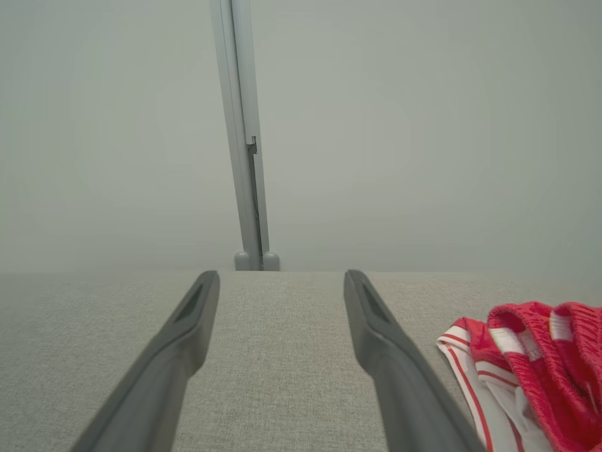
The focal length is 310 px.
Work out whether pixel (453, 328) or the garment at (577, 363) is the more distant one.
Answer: pixel (453, 328)
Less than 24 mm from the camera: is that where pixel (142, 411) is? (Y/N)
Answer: N
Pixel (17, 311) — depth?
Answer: 32.6 cm
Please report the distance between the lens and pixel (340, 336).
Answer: 28.4 cm
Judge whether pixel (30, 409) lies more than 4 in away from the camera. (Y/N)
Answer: Y
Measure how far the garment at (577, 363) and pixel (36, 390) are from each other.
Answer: 37.2 cm
